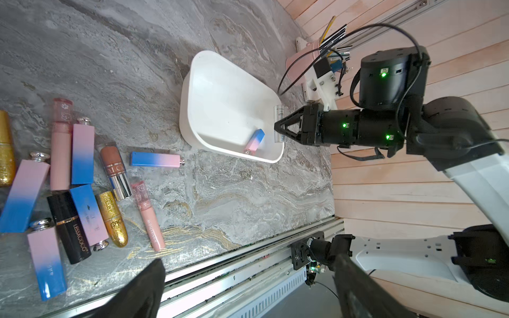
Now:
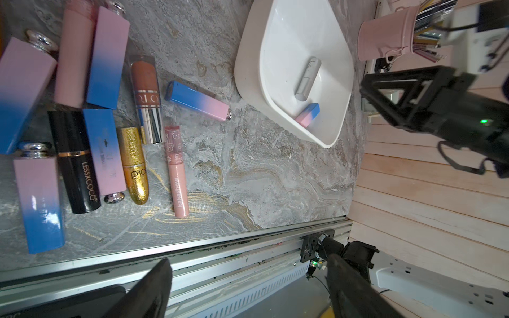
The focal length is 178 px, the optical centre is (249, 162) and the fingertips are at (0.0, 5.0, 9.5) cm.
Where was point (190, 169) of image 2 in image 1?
[160, 210]
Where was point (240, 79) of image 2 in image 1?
[185, 134]
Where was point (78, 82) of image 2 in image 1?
[65, 172]
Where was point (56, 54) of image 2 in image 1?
[49, 160]
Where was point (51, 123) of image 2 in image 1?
[49, 204]
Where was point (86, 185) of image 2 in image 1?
[78, 240]
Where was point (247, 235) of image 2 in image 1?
[231, 256]
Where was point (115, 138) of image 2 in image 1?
[95, 202]
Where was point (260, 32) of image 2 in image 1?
[186, 101]
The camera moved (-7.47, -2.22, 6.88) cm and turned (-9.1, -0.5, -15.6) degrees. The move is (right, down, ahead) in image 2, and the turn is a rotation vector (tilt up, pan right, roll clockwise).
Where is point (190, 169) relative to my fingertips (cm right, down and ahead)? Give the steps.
Same point in image 1: (160, 210)
Lens distortion: small
Corrected for the turn = (160, 210) rotated by (9.1, 0.5, 15.6) degrees = (158, 156)
Disparity in x = 158 - 190 = -32 px
Pixels from centre = 158 - 249 = -91 px
Depth = (focal length * move right - pixels from centre * move ahead) / disparity = (178 * (-7.47) - (-91) * 6.88) / (-32) = (-1329.66 - (-626.08)) / (-32) = -703.58 / (-32) = 22.0 cm
Right of the camera = (x - centre x) * depth / focal length = (190 - 249) * 22.0 / 178 = -7.3 cm
Down from the camera = (y - centre y) * depth / focal length = (169 - 162) * 22.0 / 178 = 0.9 cm
Offset = (right, down, depth) - fingertips = (-7.3, 0.9, 22.0) - (0.0, 5.0, 9.5) = (-7.3, -4.1, 12.5) cm
Between the fingers? no
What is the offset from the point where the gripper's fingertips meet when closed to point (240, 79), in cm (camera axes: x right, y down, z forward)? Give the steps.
Same point in image 1: (185, 134)
Lens distortion: small
Corrected for the turn = (185, 134) rotated by (9.1, 0.5, 15.6) degrees = (198, 87)
Disparity in x = 198 - 240 = -42 px
Pixels from centre = 198 - 249 = -51 px
Depth = (focal length * move right - pixels from centre * move ahead) / disparity = (178 * (-7.47) - (-51) * 6.88) / (-42) = (-1329.66 - (-350.88)) / (-42) = -978.78 / (-42) = 23.3 cm
Right of the camera: about -1.2 cm
Down from the camera: about -10.1 cm
Offset = (right, down, depth) - fingertips = (-1.2, -10.1, 23.3) - (0.0, 5.0, 9.5) = (-1.2, -15.1, 13.8) cm
Between the fingers? no
